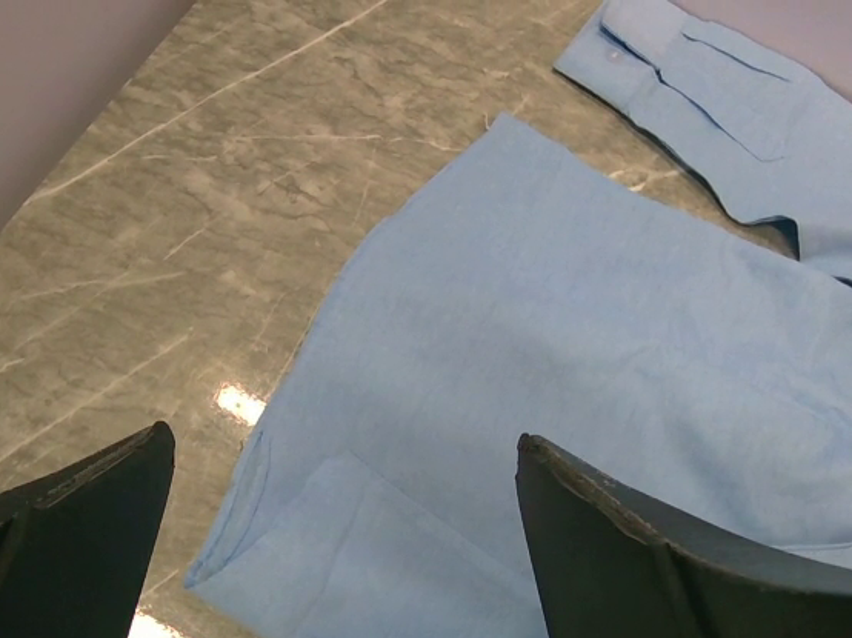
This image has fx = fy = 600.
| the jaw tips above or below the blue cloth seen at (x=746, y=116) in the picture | below |
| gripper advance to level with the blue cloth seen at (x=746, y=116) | 0.329 m |
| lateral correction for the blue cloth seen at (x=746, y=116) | right |
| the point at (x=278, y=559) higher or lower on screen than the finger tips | lower |
